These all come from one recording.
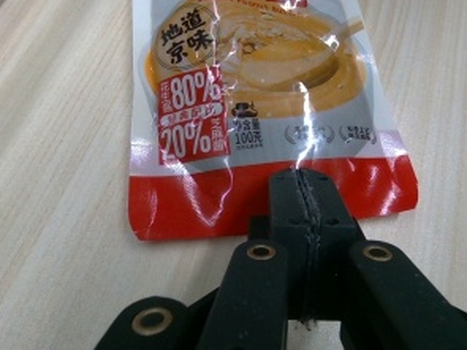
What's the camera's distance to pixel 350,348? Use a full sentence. Relative to the camera, pixel 350,348 sits at a depth of 7.0 cm.
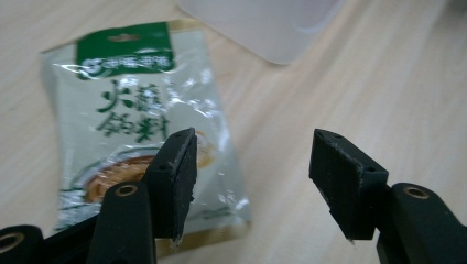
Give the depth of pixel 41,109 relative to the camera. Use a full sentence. Measured from the camera, pixel 41,109 is 17.7 cm away.
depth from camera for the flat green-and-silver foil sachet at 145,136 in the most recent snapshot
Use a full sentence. The scene depth at the flat green-and-silver foil sachet at 145,136 in the most recent snapshot is 16.5 cm.
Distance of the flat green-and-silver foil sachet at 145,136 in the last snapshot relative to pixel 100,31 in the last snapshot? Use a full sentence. Pixel 100,31 in the last snapshot and the flat green-and-silver foil sachet at 145,136 in the last snapshot are 10.5 cm apart.
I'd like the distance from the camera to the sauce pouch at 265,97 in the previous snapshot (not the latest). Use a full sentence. The sauce pouch at 265,97 in the previous snapshot (not the latest) has a depth from the camera of 11.0 cm.
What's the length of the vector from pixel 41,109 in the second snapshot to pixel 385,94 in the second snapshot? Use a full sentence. Going straight from pixel 41,109 in the second snapshot to pixel 385,94 in the second snapshot covers 28.0 cm.
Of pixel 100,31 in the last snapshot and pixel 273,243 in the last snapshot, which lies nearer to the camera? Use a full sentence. Of pixel 100,31 in the last snapshot and pixel 273,243 in the last snapshot, the one in front from the camera's view is pixel 273,243 in the last snapshot.
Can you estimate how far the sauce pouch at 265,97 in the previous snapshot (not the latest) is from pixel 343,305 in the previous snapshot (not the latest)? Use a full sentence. The estimated distance from the sauce pouch at 265,97 in the previous snapshot (not the latest) to pixel 343,305 in the previous snapshot (not the latest) is 6.6 cm.
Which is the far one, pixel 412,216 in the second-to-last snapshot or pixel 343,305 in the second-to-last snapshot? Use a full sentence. Of pixel 412,216 in the second-to-last snapshot and pixel 343,305 in the second-to-last snapshot, the camera is farther from pixel 412,216 in the second-to-last snapshot.
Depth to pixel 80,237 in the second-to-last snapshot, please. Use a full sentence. Pixel 80,237 in the second-to-last snapshot sits 10.8 cm from the camera.
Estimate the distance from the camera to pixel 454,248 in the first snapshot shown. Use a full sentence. The scene depth at pixel 454,248 in the first snapshot shown is 11.1 cm.
